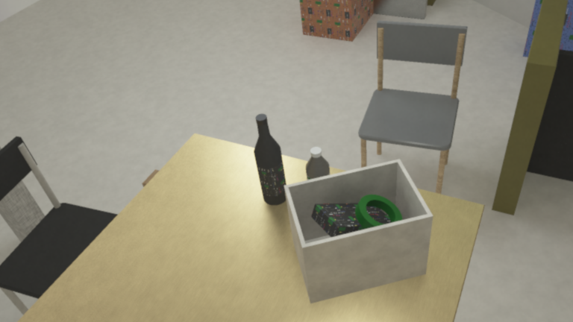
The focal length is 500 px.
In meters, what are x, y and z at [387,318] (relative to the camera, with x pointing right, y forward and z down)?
(0.238, 1.169, 0.372)

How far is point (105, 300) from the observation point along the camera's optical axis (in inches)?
51.17

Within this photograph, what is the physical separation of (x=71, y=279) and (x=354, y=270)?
2.515ft

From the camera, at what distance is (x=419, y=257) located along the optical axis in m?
1.193

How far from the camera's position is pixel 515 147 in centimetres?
222.6

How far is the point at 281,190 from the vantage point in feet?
4.759

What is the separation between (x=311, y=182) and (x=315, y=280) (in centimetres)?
23.5

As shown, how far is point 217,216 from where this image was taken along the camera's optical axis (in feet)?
4.836

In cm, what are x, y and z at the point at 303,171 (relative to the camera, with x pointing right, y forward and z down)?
(5.4, 157.5, 3.5)

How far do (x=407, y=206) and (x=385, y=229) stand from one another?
6.77 inches

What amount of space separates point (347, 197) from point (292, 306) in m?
0.306

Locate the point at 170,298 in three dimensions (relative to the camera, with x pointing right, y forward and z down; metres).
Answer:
(-0.296, 1.281, 0.352)

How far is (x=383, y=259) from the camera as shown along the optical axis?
116.6cm

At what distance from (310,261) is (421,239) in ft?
0.870

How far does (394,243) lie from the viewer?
113.5 cm

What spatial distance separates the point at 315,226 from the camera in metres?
1.334

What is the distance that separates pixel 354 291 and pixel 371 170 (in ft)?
0.997

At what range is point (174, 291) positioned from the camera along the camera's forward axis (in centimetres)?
129.5
